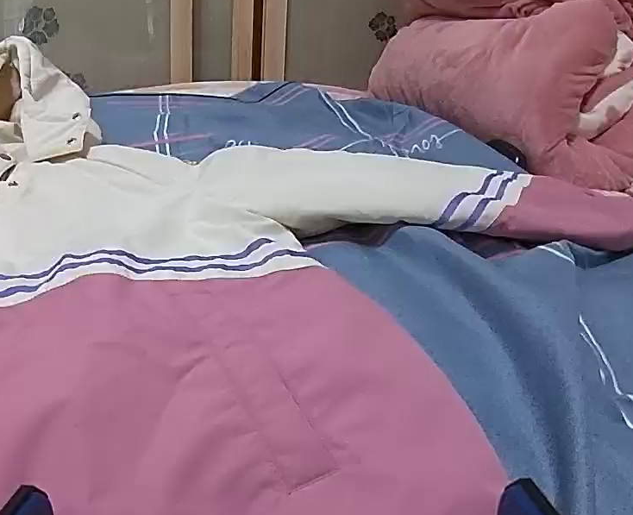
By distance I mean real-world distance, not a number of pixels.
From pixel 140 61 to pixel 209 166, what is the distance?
78.6cm

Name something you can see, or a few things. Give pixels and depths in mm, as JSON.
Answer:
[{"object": "blue blanket", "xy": [615, 326], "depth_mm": 346}, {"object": "rolled pink quilt", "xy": [545, 32], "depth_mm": 744}, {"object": "jacket", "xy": [80, 396], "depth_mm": 200}]

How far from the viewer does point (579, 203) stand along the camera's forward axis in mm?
494

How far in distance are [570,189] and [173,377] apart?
478 millimetres

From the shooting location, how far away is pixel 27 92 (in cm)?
56.3

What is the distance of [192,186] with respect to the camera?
467 millimetres

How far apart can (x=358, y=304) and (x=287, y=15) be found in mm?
1092

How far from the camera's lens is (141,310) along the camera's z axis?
26.4 cm

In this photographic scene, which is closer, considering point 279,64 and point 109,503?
point 109,503

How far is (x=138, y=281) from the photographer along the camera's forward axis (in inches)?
11.56

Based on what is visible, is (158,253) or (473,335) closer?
(473,335)

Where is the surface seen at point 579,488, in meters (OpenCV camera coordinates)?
(0.121, 0.099, 0.203)

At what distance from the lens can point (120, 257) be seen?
1.045ft

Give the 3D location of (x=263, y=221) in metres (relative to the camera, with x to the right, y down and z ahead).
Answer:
(-0.039, -0.027, 0.395)

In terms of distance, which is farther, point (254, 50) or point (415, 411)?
point (254, 50)

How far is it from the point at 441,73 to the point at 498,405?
713 mm

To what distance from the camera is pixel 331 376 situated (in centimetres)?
23.5

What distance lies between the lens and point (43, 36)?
1019mm
